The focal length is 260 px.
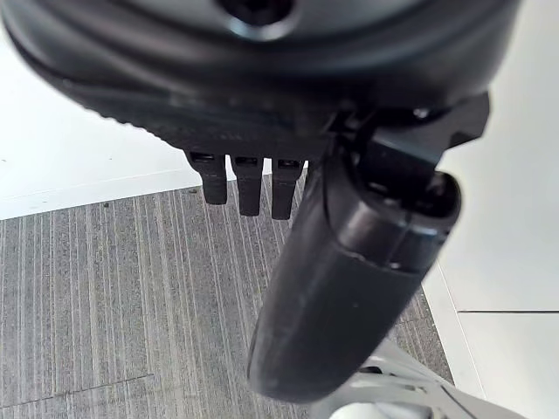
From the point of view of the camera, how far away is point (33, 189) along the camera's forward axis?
610mm

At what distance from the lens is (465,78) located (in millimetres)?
47

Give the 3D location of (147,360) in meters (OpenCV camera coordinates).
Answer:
(-0.330, 0.322, 0.613)

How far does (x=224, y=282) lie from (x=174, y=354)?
0.194 meters

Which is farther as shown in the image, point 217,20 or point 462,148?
point 462,148

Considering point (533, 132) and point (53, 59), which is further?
point (533, 132)

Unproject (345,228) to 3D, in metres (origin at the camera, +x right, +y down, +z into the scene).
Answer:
(0.011, 0.002, 0.051)

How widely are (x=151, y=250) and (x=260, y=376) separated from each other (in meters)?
0.677

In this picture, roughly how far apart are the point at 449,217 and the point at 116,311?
2.513ft

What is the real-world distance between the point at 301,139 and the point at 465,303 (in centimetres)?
61.5

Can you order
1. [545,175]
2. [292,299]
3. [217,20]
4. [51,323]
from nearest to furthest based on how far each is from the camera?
1. [217,20]
2. [292,299]
3. [545,175]
4. [51,323]

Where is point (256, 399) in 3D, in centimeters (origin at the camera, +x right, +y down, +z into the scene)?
(-7.6, 40.3, 59.7)

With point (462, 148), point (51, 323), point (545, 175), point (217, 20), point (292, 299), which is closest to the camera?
point (217, 20)

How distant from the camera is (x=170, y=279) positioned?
65.1 cm

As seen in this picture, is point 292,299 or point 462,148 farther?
point 462,148

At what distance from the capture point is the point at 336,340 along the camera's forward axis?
0.064 m

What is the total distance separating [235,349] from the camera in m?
0.624

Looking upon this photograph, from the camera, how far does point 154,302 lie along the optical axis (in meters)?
0.639

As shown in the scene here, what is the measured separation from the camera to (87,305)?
0.638 meters

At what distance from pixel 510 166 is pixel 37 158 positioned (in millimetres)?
817

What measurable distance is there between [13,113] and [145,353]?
52.9 cm

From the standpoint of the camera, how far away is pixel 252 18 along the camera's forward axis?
4.2 centimetres

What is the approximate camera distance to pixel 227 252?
673 mm
